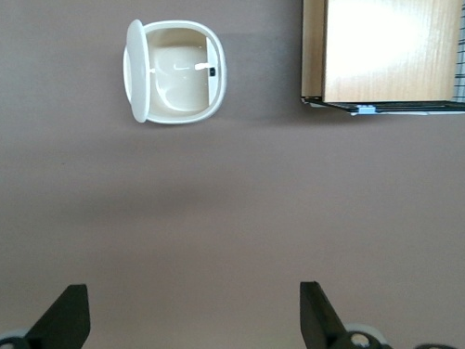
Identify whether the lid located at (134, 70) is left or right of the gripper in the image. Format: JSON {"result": "left"}
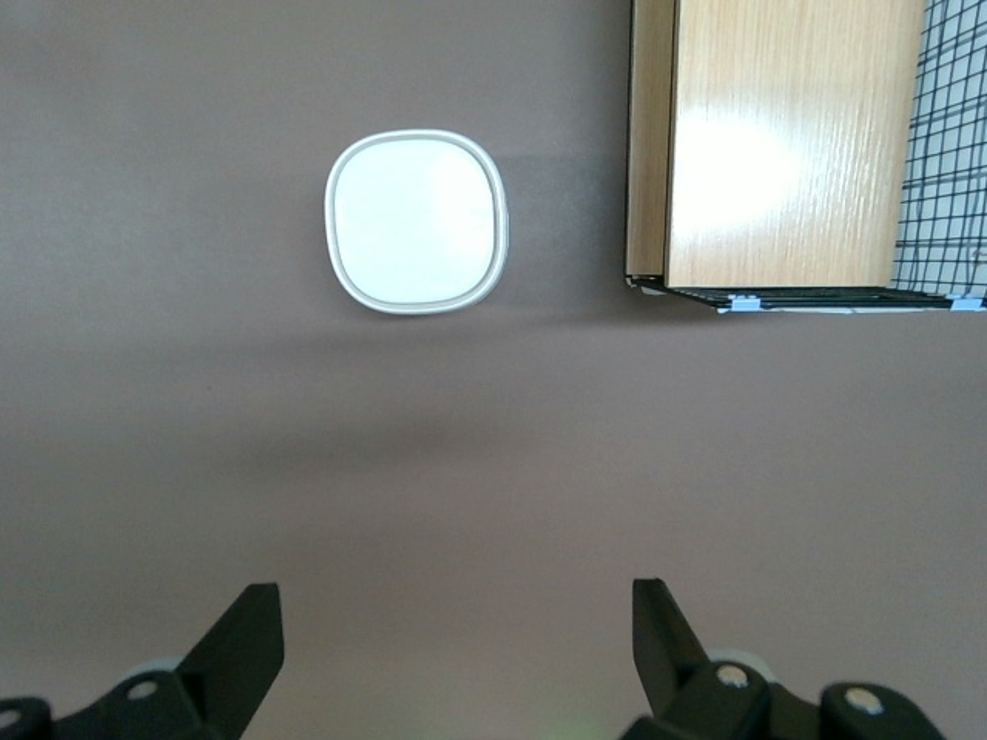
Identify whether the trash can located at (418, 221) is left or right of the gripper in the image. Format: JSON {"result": "left"}
